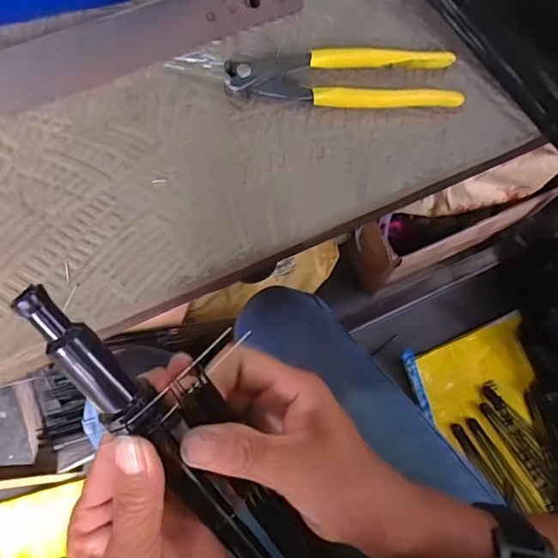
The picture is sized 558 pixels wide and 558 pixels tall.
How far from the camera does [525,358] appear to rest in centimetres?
112.4

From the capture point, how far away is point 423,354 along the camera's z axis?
1.071m

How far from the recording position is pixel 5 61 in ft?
1.109

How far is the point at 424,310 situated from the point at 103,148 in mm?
897

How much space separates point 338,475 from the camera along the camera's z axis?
0.701ft

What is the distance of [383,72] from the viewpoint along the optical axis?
0.360 metres

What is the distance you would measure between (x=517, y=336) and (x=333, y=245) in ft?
1.578

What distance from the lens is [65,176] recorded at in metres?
0.321

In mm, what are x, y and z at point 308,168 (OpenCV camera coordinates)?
(20, -75, 330)

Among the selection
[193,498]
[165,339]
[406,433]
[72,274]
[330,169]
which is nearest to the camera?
[193,498]

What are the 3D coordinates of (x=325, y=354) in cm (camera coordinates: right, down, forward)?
(4.5, 7.3, 46.9)

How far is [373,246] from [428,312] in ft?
0.783

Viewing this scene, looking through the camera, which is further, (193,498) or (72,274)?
(72,274)

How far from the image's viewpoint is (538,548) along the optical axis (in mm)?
255

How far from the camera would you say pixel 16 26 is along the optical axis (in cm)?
35.9

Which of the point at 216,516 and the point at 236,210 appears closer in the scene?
the point at 216,516

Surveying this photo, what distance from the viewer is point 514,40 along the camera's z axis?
13.88 inches

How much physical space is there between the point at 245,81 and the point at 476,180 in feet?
2.440

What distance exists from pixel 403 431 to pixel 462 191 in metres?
0.654

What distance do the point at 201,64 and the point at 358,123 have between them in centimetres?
12.3

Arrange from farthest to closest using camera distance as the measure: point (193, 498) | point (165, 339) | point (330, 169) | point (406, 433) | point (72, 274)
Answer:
point (165, 339) > point (406, 433) > point (330, 169) > point (72, 274) > point (193, 498)

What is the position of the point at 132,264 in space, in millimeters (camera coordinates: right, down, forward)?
(-90, -9, 299)

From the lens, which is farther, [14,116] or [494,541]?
[14,116]
